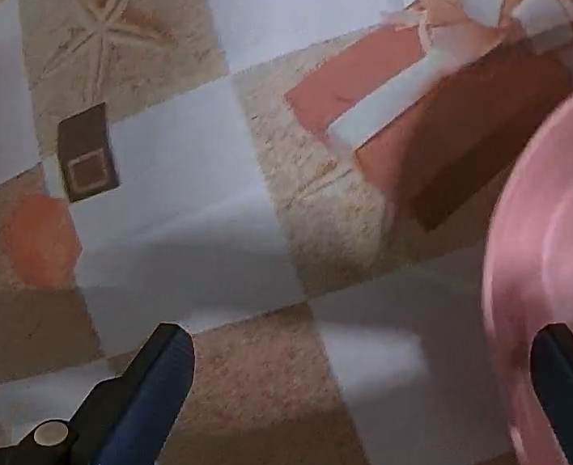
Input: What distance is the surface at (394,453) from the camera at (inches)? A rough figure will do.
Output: 6 in.
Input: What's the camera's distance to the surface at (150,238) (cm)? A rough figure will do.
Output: 16 cm.
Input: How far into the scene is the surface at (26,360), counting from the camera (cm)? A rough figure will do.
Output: 18 cm.
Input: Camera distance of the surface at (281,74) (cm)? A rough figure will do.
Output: 15 cm.
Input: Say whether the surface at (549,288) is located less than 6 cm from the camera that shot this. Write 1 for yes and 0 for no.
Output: 0
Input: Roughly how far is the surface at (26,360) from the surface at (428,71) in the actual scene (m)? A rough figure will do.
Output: 0.18 m.
